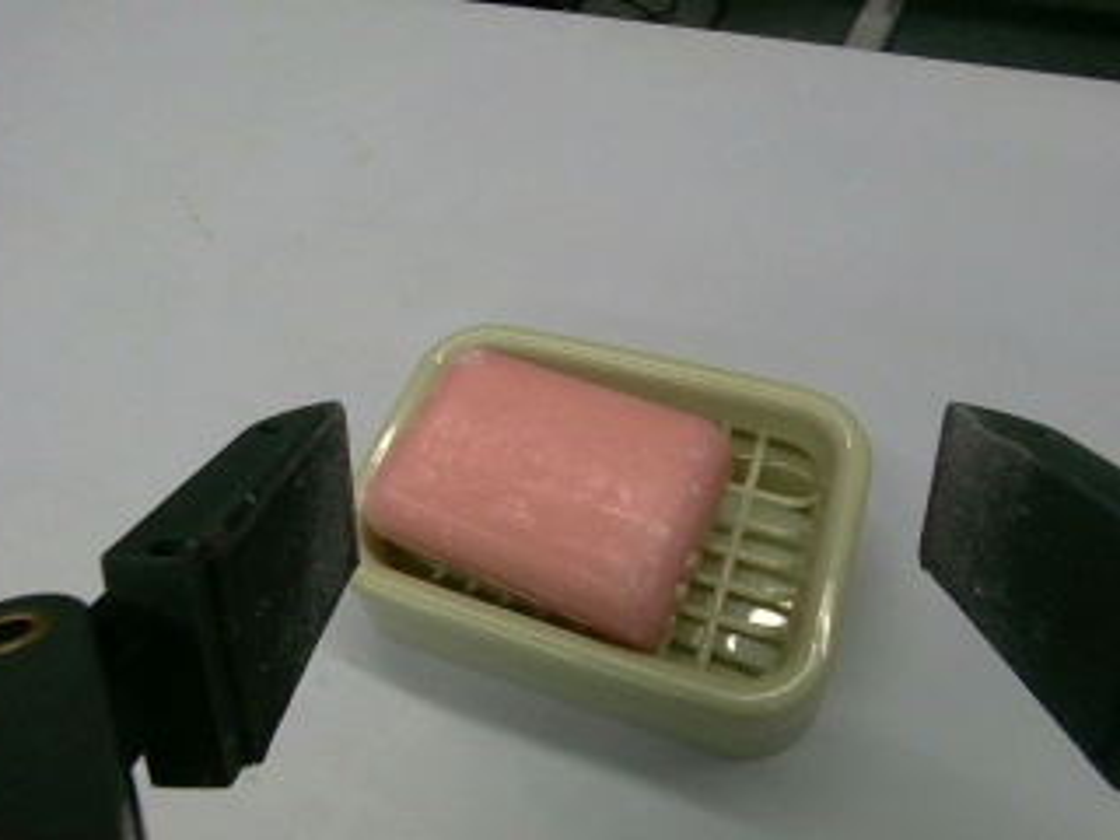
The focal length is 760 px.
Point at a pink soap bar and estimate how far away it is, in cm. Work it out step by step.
Location: (547, 484)
Opposite edges: (405, 427), (697, 545)
Size in the image = √((697 - 405)² + (545 - 427)²) = 315 px
Actual size ≈ 7.4 cm
Depth = focal length × actual size / size in the image = 760 × 7.4 / 315 = 17.9 cm
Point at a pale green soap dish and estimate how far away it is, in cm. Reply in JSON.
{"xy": [722, 691], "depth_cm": 15.5}
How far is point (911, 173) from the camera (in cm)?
27.8
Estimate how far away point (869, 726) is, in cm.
17.8
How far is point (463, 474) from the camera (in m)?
0.17
